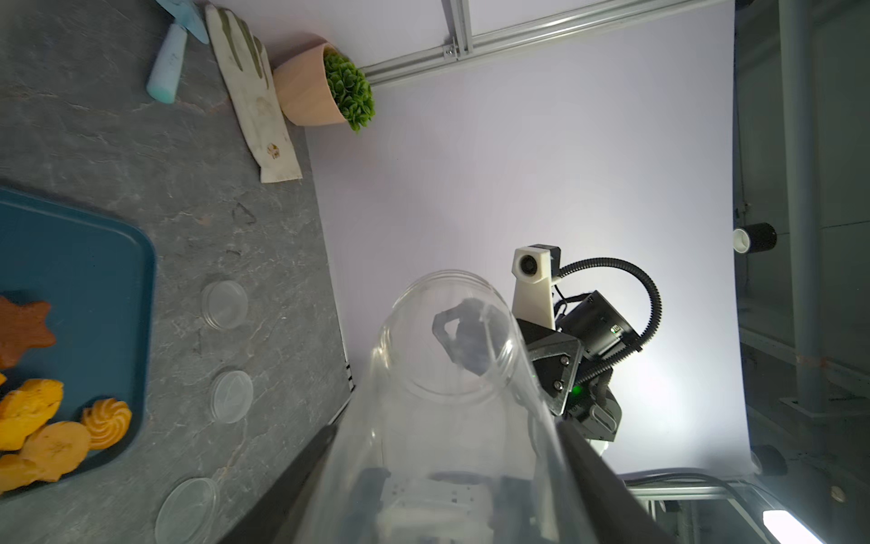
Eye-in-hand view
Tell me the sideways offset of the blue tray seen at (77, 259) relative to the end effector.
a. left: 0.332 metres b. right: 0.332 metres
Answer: a
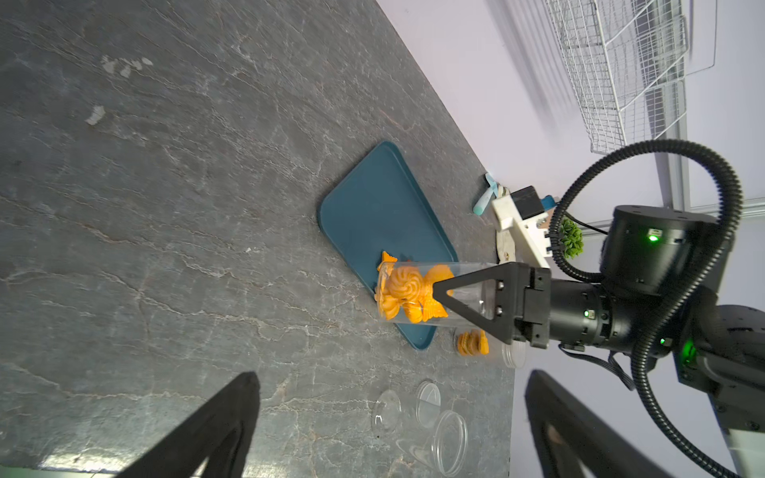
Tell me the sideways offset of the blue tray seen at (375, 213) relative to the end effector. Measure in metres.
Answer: Left: 0.015 metres.
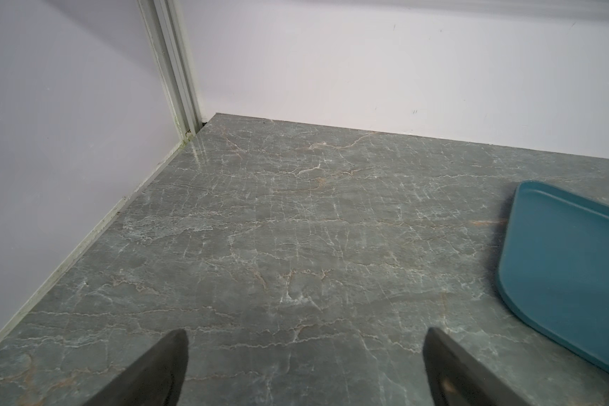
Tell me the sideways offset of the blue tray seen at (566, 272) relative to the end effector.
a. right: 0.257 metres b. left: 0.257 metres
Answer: a
